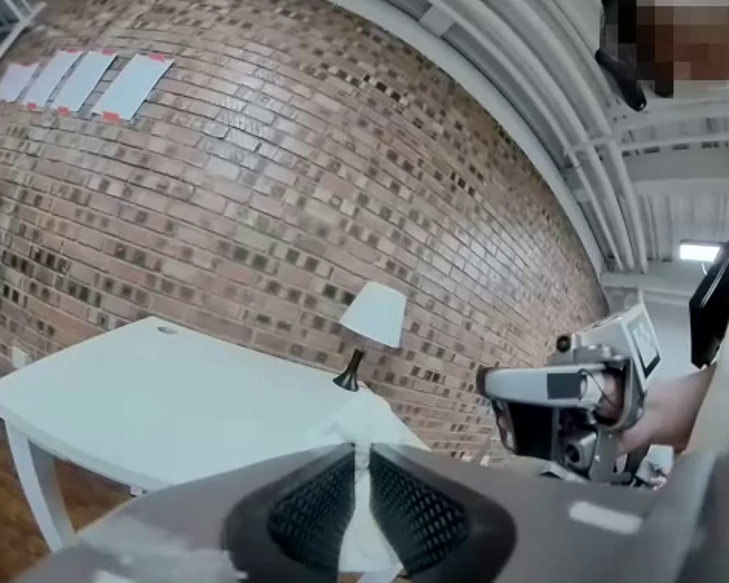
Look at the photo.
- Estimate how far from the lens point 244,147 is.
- 70.5 cm
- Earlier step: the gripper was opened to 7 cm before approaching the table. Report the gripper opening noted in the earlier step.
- 7 cm
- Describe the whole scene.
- A white table with a small lamp stands beside a brick wall that has sheets of paper taped to it. Two dark textured gripper fingers show at the bottom, and on the right a person's hand is in a handheld device. The ceiling has white pipes and a light.
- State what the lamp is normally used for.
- Giving light
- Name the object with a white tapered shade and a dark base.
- A table lamp
